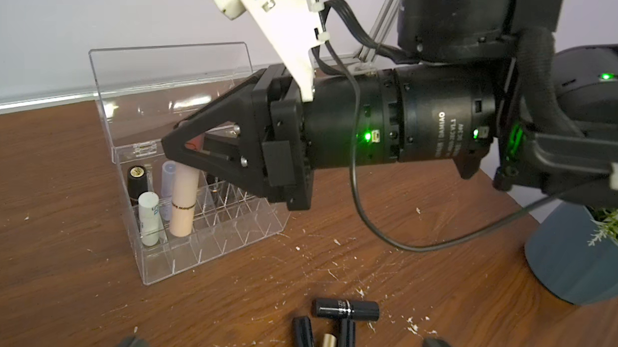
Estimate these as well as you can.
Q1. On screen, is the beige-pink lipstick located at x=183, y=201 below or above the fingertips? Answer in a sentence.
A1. In the photo, the beige-pink lipstick located at x=183, y=201 is above the fingertips.

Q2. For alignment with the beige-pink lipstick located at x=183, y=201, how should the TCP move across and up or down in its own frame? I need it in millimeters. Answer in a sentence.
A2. The gripper should go 75 millimeters to the left and 62 millimeters down.

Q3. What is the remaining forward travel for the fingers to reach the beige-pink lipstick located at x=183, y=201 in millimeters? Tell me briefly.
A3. Approx. 156 millimeters.

